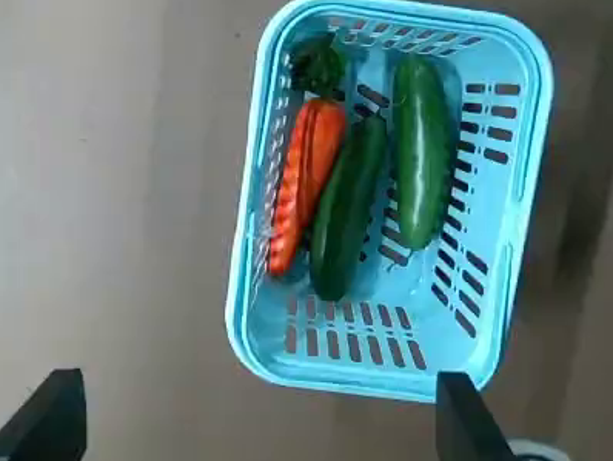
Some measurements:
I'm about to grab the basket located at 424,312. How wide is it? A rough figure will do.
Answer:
Roughly 20 cm.
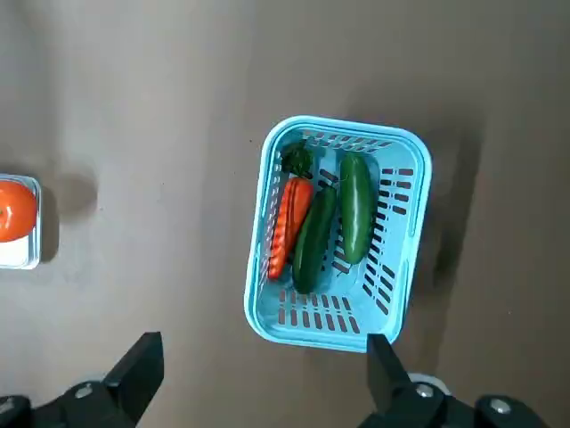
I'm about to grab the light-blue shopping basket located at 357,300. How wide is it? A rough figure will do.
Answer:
Roughly 20 cm.
